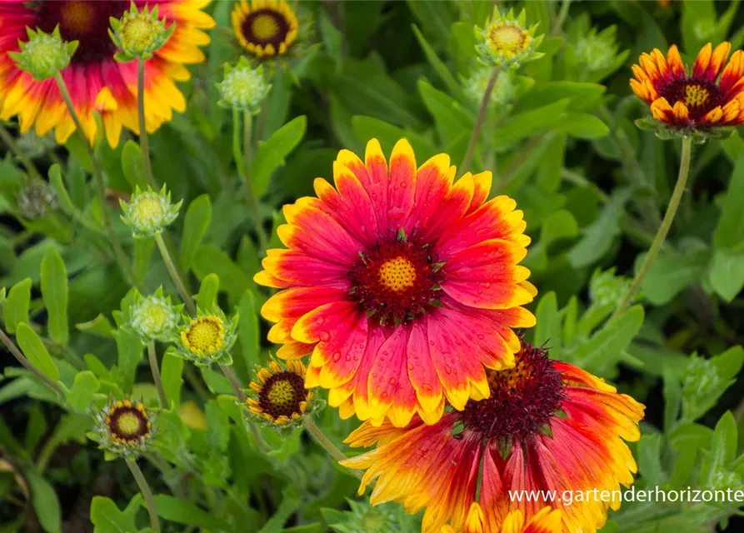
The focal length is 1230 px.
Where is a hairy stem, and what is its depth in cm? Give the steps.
Location: (662, 227)
Edges: (611, 321), (691, 139)
Size in pixels = √((691 − 611)² + (321 − 139)²) = 199 px
Real size ≈ 5.2 cm
Distance = focal length × real size / size in pixels = 1230 × 5.2 / 199 = 32.1 cm
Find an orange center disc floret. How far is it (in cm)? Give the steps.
Location: (517, 399)
Edges: (480, 432), (553, 366)
Size in pixels = √((553 − 480)² + (432 − 366)²) = 98 px
Real size ≈ 2.5 cm
Distance = focal length × real size / size in pixels = 1230 × 2.5 / 98 = 31.4 cm
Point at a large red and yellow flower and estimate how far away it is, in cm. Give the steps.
Location: (400, 284)
Edges: (390, 419), (410, 146)
Size in pixels = √((410 − 390)² + (419 − 146)²) = 274 px
Real size ≈ 6.8 cm
Distance = focal length × real size / size in pixels = 1230 × 6.8 / 274 = 30.5 cm
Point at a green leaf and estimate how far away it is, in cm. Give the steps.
Location: (55, 295)
Edges: (51, 247), (61, 344)
Size in pixels = √((61 − 51)² + (344 − 247)²) = 98 px
Real size ≈ 2.9 cm
Distance = focal length × real size / size in pixels = 1230 × 2.9 / 98 = 36.4 cm
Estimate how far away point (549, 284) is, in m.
0.468
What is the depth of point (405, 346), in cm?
30.8
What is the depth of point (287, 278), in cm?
30.0
